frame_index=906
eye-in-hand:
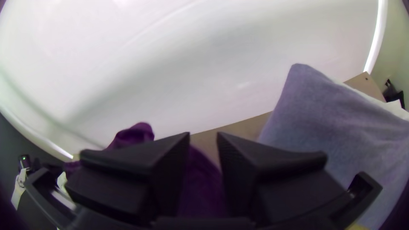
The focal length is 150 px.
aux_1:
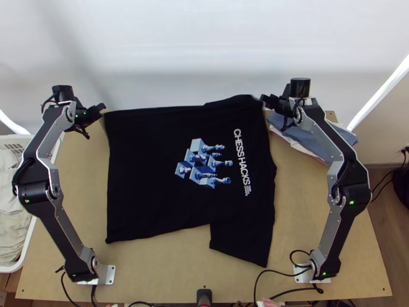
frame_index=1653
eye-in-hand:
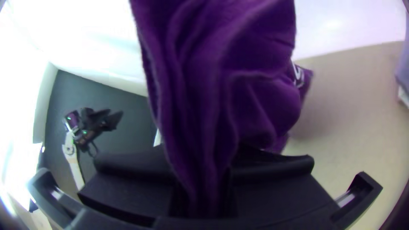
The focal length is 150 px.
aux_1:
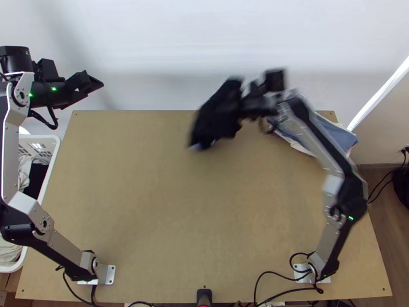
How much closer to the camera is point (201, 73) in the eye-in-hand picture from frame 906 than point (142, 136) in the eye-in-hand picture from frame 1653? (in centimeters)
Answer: 124.5
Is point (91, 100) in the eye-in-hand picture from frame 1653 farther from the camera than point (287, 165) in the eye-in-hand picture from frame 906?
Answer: yes
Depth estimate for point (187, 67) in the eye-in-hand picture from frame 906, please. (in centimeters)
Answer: 27.9
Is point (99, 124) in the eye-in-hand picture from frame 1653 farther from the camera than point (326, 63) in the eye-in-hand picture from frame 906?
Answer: yes
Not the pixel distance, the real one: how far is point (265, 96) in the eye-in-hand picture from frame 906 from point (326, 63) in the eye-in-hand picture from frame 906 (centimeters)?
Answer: 20.7
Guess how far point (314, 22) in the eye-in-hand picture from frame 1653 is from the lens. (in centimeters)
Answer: 25.7
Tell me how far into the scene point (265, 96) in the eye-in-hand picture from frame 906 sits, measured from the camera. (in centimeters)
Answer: 35.3
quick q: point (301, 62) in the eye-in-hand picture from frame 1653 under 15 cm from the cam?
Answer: no
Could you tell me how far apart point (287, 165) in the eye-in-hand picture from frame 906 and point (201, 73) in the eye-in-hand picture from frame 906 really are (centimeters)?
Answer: 26.7
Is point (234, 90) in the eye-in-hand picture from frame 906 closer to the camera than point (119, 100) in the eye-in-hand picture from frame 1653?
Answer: yes
